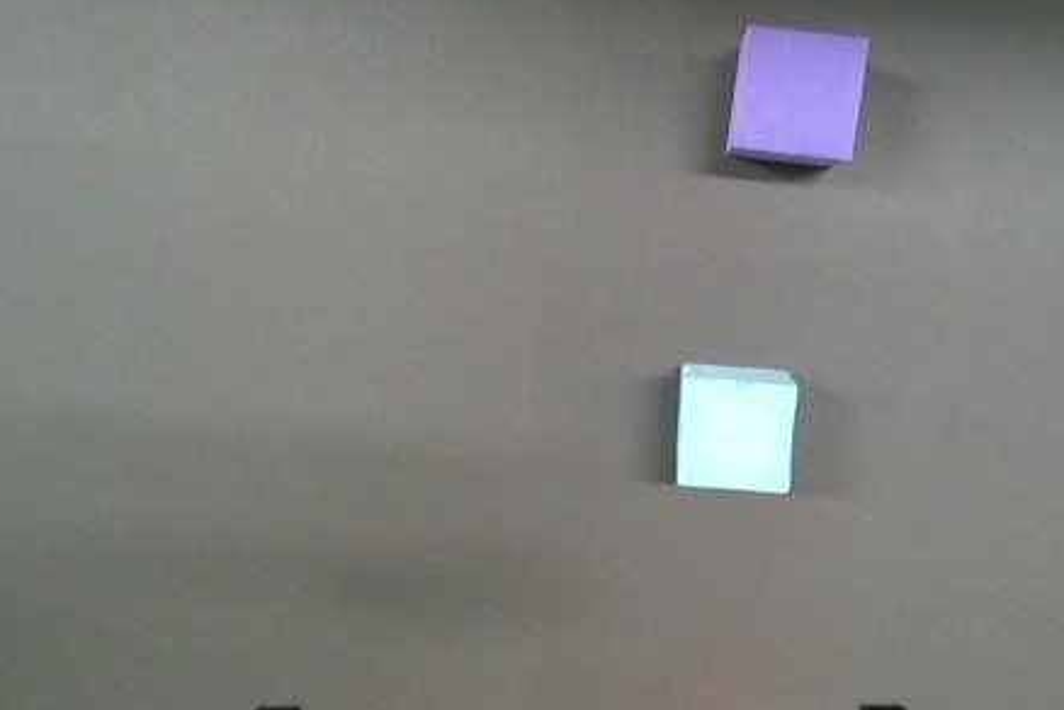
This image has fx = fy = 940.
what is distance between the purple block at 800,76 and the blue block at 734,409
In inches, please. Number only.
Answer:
6.7
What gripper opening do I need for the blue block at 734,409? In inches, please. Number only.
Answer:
2.4
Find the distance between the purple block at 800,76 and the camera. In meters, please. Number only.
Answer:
0.466
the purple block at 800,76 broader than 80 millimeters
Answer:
No.
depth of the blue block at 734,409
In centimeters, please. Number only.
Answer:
49.7
